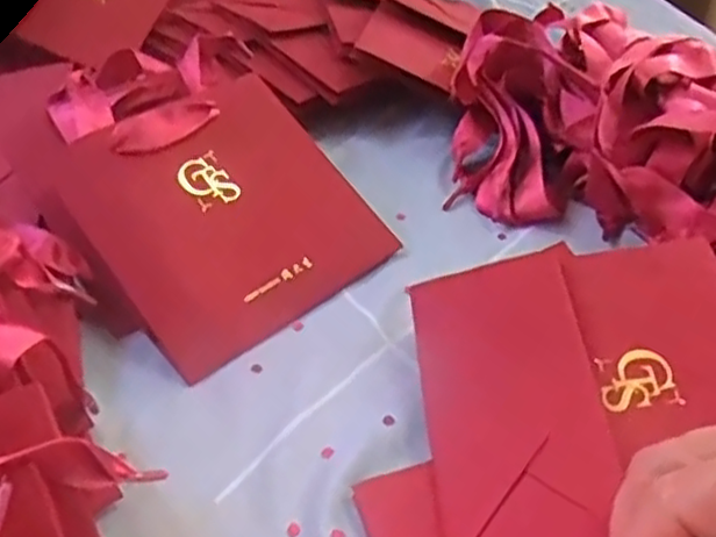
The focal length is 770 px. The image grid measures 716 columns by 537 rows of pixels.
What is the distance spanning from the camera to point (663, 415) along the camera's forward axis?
0.304 m

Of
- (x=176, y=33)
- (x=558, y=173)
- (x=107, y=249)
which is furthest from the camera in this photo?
(x=176, y=33)

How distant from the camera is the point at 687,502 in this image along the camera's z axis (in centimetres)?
21.9

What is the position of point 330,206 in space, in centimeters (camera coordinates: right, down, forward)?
(-1.5, -3.5, 42.8)

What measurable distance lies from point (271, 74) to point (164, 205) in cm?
16.9

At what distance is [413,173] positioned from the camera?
1.609ft

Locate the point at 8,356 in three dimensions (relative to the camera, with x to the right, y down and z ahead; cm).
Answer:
(-11.9, 3.0, 26.2)

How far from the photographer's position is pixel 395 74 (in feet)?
1.659

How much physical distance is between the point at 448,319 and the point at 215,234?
0.135 metres

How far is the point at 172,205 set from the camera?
400 mm

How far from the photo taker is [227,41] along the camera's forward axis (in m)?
0.505

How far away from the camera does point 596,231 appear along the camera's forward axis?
42.8 cm

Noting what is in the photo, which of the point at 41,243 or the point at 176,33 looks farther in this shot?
the point at 176,33

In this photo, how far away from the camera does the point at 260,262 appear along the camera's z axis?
400 mm

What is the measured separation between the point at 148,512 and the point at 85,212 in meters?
0.153

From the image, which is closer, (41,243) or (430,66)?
(41,243)

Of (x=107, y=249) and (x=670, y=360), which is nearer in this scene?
(x=670, y=360)

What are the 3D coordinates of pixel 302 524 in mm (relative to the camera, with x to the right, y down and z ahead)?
(-22, 102, 303)

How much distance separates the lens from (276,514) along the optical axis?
0.308m

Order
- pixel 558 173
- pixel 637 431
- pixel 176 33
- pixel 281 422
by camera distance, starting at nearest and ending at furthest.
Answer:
pixel 637 431 → pixel 281 422 → pixel 558 173 → pixel 176 33

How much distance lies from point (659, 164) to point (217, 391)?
0.260 m

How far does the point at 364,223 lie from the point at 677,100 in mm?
180

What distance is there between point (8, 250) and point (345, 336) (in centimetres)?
16.4
